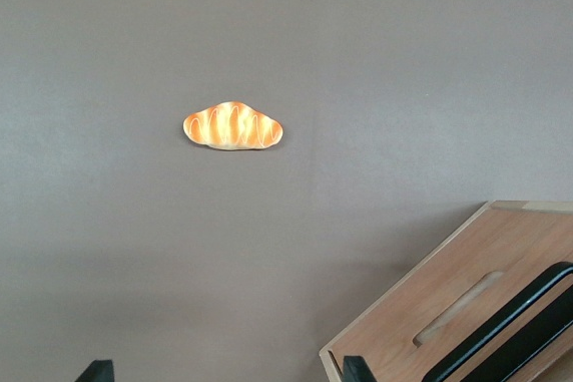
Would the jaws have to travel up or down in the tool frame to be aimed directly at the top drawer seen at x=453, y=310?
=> Down.
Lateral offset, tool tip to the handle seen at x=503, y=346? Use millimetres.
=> Right: 216 millimetres.
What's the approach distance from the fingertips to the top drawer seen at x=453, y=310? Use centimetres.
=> 23.7 centimetres.
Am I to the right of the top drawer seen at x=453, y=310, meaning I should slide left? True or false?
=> False.
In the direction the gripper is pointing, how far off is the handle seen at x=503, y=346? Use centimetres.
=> 14.1 centimetres.
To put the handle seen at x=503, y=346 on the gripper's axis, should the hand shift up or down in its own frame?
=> Down.
